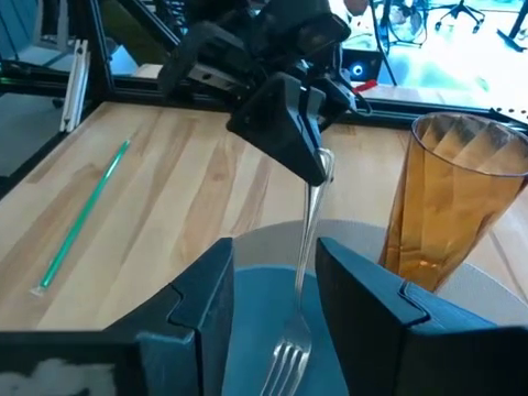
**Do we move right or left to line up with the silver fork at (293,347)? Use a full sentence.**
With respect to the fingers, the silver fork at (293,347) is located on the right.

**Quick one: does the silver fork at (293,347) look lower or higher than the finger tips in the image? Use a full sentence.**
In the image, the silver fork at (293,347) appears lower than the finger tips.

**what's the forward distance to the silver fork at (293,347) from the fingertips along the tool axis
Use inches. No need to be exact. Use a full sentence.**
Projected onto the approach axis, the distance from the fingertips to the silver fork at (293,347) comes to 5 in.

